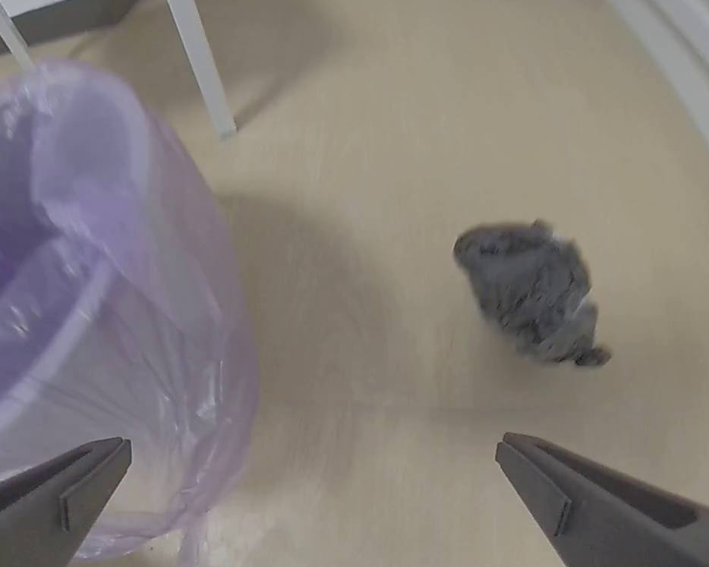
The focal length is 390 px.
less depth (pixel (x=584, y=496) vs pixel (x=320, y=376)) = Pixel (x=584, y=496)
pixel (x=369, y=327) camera range = 14.4 inches
pixel (x=502, y=398) distance to camera = 13.2 inches
